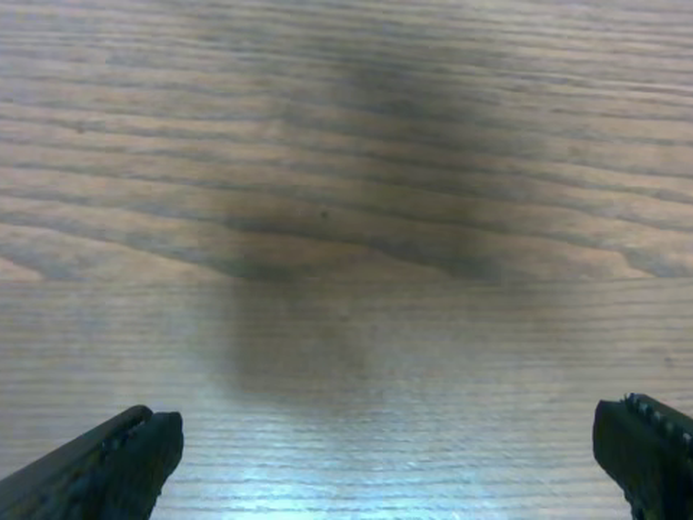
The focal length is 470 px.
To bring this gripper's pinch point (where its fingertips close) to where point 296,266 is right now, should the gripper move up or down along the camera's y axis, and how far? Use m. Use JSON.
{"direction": "up", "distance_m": 0.031}

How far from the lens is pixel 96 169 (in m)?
0.20

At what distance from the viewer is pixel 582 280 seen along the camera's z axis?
0.19 m

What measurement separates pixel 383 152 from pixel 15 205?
0.15 m

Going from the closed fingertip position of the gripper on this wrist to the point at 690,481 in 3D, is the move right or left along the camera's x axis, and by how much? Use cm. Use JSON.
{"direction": "right", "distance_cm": 4.4}

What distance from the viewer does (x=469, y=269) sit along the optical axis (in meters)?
0.19

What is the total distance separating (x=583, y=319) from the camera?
190 mm

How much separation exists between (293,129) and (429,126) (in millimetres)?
60

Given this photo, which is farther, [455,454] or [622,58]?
[622,58]

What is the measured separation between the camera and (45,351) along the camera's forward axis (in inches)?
7.48

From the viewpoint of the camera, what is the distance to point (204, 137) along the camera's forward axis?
8.10 inches

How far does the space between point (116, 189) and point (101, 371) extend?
0.07m

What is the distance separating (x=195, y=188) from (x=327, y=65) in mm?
80

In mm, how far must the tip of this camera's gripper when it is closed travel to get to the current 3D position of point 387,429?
94

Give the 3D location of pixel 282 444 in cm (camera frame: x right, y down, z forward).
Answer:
(-2.4, 7.1, 18.2)

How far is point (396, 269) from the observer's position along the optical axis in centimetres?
19.4

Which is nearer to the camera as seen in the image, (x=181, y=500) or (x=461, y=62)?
(x=181, y=500)

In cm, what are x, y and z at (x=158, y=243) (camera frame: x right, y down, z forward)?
(-7.6, -0.7, 19.7)

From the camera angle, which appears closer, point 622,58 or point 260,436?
point 260,436

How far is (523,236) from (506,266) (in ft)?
0.05

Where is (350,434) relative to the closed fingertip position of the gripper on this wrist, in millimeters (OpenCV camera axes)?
(-6, 34, 88)

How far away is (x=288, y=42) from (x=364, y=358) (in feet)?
0.47

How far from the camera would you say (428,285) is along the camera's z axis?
193mm

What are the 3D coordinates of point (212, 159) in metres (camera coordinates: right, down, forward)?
(-0.056, -0.042, 0.204)

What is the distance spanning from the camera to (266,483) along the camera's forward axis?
0.18m
